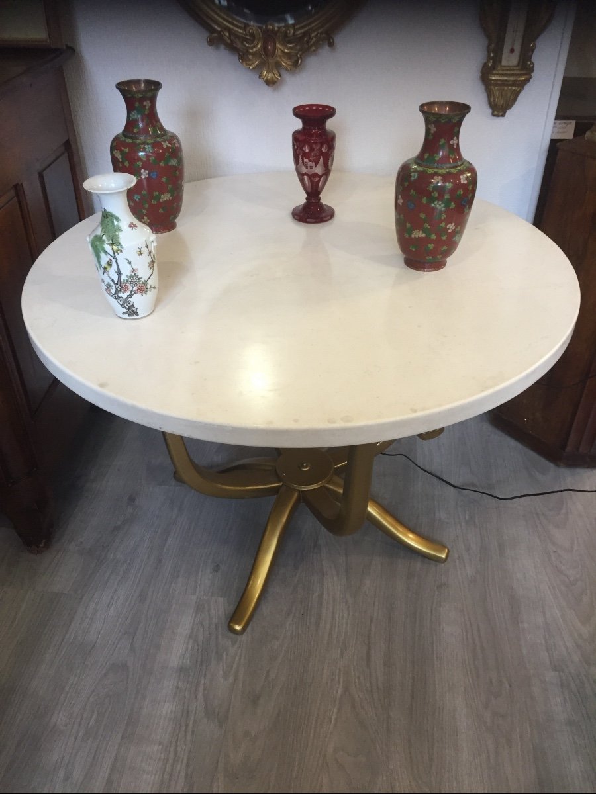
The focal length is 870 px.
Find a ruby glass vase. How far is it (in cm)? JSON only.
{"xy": [314, 159], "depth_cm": 172.1}
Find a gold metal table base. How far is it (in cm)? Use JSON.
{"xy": [295, 489], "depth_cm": 202.0}
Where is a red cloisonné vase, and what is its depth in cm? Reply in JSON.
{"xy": [434, 190], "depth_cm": 149.5}
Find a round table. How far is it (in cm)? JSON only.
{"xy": [304, 339], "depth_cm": 142.8}
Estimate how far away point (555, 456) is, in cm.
225.0
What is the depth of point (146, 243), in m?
1.441
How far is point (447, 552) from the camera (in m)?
1.978
